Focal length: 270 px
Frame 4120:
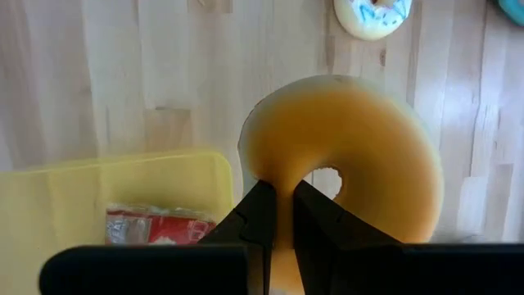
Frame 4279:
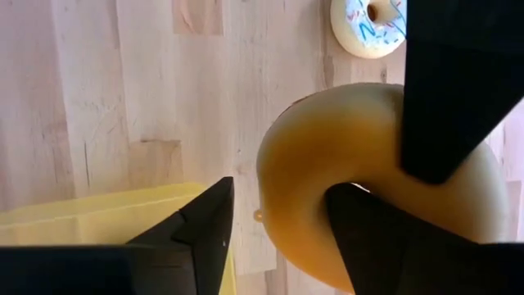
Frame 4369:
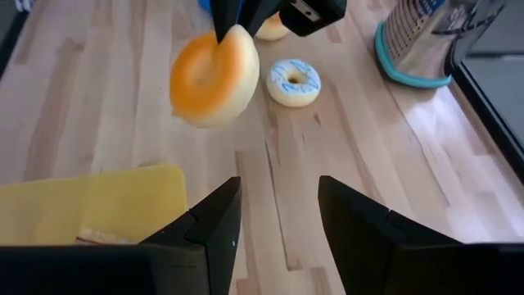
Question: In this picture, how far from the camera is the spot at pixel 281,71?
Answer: 15.7 inches

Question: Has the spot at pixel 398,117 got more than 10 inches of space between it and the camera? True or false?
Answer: true

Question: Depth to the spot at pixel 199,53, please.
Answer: 7.9 inches

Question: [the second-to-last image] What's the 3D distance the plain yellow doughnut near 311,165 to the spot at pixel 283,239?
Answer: 1.3 inches

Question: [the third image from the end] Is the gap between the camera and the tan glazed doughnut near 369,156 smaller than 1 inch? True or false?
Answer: false

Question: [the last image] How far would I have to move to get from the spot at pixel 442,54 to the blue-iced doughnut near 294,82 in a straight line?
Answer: 8.8 inches

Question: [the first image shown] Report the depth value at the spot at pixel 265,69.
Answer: 10.9 inches

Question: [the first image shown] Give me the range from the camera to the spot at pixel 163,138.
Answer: 10.5 inches

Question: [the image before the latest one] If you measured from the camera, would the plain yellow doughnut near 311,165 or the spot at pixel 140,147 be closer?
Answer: the plain yellow doughnut near 311,165

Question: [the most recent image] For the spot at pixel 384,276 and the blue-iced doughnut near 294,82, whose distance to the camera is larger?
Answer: the blue-iced doughnut near 294,82

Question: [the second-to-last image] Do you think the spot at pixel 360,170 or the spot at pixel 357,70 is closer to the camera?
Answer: the spot at pixel 360,170

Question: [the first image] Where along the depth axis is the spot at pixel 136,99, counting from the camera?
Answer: 10.1 inches

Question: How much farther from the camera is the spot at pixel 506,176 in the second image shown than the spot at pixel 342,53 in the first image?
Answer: 2.3 inches

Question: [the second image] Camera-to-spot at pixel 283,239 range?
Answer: 3.8 inches

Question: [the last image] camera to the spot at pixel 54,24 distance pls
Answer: 17.3 inches

